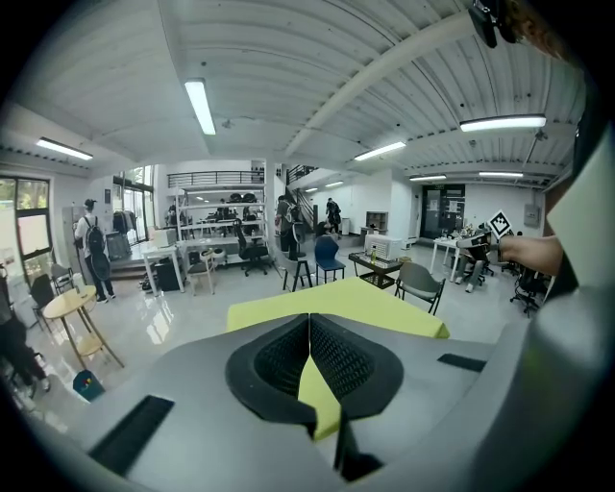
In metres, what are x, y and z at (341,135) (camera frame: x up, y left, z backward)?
(2.694, -0.815, -3.106)

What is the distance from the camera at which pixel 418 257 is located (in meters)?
4.749

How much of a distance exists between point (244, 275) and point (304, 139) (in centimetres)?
354.2

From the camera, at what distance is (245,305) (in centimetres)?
73.9

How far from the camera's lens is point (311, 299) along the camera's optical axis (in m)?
0.818

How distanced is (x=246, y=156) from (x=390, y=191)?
5.250 meters

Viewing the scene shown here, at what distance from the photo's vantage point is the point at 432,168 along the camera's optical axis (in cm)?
411.4

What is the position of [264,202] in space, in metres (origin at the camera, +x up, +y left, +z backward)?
(1.227, 1.287, -4.091)

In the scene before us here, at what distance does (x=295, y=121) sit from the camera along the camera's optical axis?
8.362 ft

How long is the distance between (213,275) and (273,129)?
3730 millimetres

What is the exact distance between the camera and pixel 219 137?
281.6cm

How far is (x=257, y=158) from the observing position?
3.822 meters

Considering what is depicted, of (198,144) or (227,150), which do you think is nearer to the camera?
(198,144)

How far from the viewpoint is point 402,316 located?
0.625 m

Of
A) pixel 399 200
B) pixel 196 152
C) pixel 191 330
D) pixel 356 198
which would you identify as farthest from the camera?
pixel 356 198

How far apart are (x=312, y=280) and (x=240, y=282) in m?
1.527

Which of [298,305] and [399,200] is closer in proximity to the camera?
[298,305]

